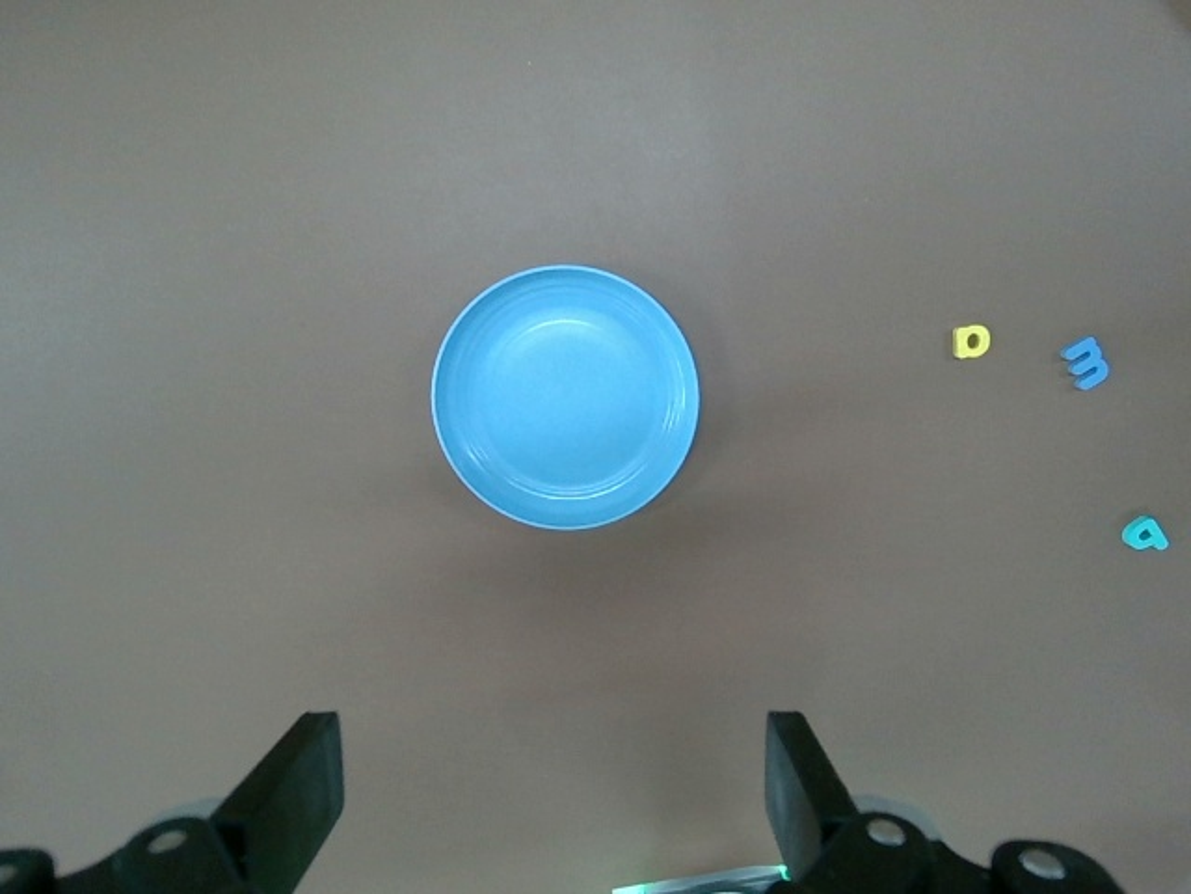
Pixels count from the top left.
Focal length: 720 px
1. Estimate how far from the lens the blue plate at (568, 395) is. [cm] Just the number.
54.7
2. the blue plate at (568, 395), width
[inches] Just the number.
7.8
